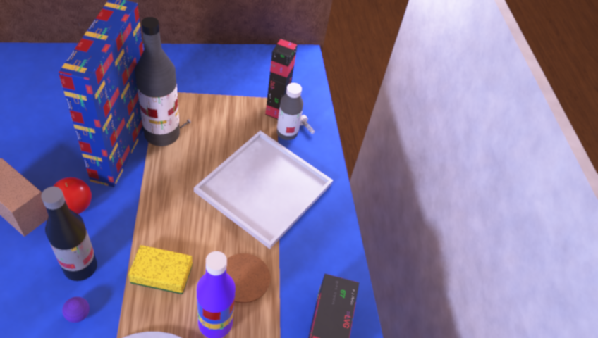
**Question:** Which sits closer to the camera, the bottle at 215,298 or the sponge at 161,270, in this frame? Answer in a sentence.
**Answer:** Depth-wise, of the bottle at 215,298 and the sponge at 161,270, the nearer is the bottle.

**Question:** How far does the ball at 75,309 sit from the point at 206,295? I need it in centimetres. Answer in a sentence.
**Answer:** The real-world distance between the point at 206,295 and the ball at 75,309 is approximately 24.8 cm.

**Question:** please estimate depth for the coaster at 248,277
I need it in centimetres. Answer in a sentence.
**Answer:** Looking through the camera, the coaster at 248,277 is about 106.2 cm away.

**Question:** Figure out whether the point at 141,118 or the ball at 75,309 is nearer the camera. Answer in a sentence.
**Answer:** Between the ball at 75,309 and the point at 141,118, the one closer to the camera is the ball at 75,309.

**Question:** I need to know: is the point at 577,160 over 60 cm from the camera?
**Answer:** yep

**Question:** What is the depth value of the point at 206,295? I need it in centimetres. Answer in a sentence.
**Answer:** The depth at the point at 206,295 is 87.0 cm.

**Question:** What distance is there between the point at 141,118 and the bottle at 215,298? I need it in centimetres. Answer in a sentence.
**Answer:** The straight-line distance between the point at 141,118 and the bottle at 215,298 is 50.3 cm.

